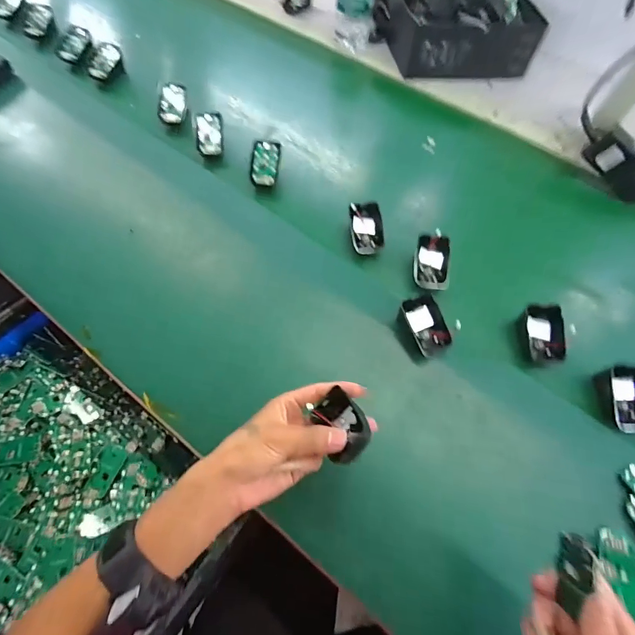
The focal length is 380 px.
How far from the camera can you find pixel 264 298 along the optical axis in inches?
21.68

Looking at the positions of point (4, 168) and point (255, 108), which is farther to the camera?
point (255, 108)

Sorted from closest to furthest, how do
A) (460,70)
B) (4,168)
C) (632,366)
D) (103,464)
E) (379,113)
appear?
(632,366), (103,464), (4,168), (460,70), (379,113)

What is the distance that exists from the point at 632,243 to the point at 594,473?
424 millimetres

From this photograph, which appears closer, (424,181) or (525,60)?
(525,60)

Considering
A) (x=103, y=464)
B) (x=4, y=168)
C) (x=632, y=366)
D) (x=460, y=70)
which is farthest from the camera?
(x=460, y=70)

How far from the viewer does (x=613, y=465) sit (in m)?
0.410

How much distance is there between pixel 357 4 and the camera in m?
0.691

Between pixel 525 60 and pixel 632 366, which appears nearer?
pixel 632 366

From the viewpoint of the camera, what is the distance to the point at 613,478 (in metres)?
0.405

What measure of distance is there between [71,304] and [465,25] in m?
0.755

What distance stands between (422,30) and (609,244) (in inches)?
18.96

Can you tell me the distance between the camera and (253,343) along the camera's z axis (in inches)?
21.51

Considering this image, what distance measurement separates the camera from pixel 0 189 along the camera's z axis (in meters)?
0.537

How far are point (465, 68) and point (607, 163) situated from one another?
0.999 feet

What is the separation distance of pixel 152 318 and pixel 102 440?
174 millimetres

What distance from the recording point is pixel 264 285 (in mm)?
549

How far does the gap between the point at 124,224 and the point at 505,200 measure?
2.364 feet

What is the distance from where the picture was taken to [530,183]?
2.461 feet

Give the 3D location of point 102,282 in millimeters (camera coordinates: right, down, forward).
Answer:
(-263, -42, 456)

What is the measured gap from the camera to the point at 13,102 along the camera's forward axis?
2.099 feet

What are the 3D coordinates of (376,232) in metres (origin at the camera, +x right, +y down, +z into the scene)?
(0.080, -0.117, 0.526)

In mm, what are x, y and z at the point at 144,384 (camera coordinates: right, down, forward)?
(-216, 83, 466)
